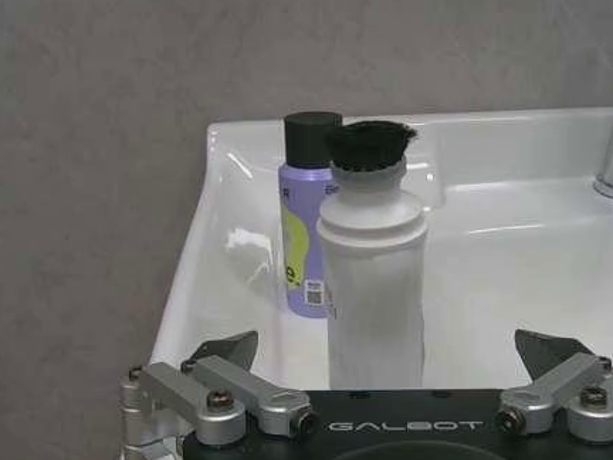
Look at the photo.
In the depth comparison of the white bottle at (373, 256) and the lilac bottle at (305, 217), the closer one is the white bottle.
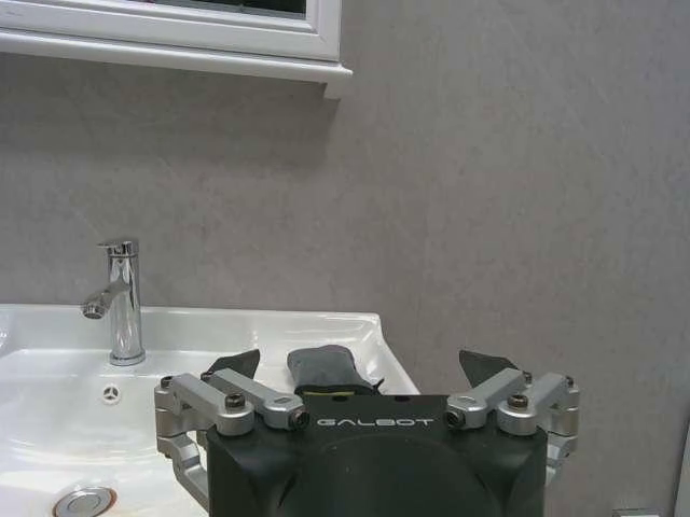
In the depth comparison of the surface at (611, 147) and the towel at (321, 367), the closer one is the towel at (321, 367).
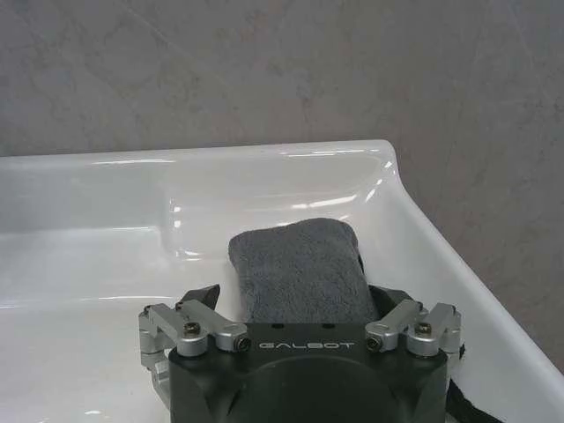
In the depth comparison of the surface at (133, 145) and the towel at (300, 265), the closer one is the towel at (300, 265).
